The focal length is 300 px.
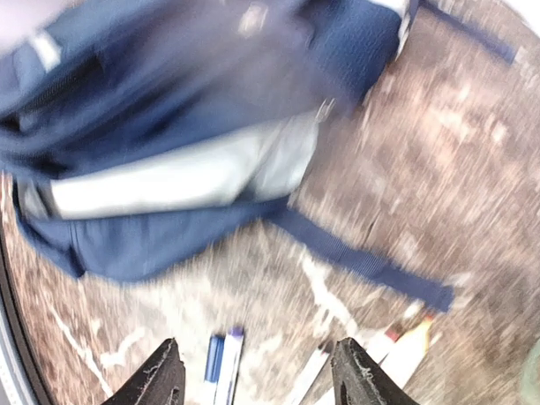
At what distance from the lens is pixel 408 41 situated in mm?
240

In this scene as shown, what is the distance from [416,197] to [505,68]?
0.173 m

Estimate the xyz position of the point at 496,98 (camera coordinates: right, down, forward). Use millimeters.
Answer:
(206, -94, 210)

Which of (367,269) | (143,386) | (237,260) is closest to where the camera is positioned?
(143,386)

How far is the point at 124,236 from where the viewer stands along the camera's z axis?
8.13 inches

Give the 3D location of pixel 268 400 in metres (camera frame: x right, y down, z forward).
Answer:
(0.000, 0.152, 0.200)

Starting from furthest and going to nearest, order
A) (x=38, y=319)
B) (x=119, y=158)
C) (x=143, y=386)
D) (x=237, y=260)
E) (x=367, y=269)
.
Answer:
1. (x=38, y=319)
2. (x=237, y=260)
3. (x=367, y=269)
4. (x=119, y=158)
5. (x=143, y=386)

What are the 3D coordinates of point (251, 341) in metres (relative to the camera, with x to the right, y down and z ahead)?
(-0.014, 0.106, 0.214)

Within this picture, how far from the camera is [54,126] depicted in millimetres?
117

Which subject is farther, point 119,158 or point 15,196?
point 15,196

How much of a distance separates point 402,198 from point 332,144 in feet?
0.230

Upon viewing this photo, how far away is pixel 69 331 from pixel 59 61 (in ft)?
0.899

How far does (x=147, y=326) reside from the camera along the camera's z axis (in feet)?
0.766

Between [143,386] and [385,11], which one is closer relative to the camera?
[143,386]

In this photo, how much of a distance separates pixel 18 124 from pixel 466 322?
0.309 meters

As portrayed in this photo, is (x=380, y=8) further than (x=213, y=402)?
No

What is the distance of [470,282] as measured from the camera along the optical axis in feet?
0.614

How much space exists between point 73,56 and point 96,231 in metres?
0.139

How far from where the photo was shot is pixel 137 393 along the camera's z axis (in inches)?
2.35

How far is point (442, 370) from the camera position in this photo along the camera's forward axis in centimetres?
17.7

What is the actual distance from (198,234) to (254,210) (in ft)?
0.139

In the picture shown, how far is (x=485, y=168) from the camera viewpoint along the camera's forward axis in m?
0.202

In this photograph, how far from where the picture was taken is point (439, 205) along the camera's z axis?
206 millimetres
